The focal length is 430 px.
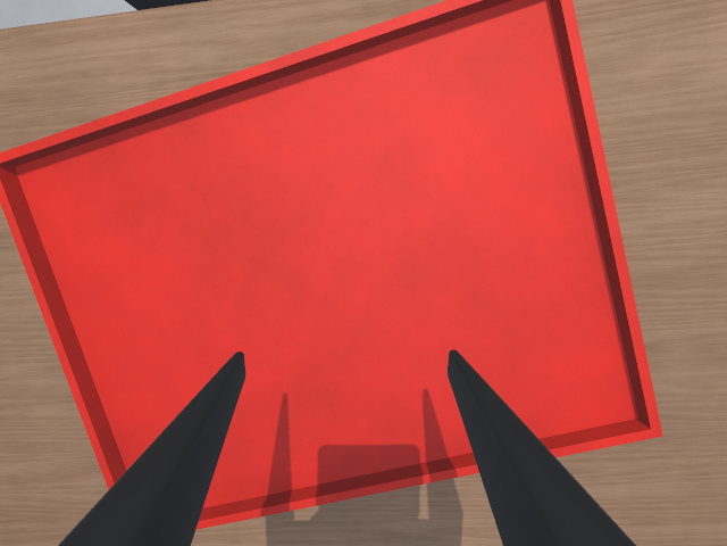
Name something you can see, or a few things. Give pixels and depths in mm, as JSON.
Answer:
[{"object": "tray", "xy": [344, 257], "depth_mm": 224}]

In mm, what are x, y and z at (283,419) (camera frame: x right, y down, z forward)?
(-45, 82, 240)

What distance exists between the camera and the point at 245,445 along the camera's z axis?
0.24m

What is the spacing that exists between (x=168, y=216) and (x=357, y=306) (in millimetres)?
112

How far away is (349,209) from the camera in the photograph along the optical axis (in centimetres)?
22.0

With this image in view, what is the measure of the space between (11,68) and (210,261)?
14.7 centimetres

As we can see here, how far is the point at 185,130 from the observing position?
221 millimetres

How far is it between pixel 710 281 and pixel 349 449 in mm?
205

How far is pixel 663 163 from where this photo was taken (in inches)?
8.12

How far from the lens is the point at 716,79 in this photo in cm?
19.9

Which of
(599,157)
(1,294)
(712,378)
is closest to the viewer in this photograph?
(599,157)

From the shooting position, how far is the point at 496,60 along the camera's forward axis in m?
0.20

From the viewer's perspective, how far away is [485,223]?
0.705 ft

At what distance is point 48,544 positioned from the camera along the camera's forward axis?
27.0 centimetres

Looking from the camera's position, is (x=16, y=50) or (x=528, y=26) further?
(x=16, y=50)

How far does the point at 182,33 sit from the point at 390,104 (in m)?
0.11

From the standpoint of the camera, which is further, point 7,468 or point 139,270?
point 7,468

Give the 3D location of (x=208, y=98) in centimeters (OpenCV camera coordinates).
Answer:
(-7.7, -8.7, 21.3)
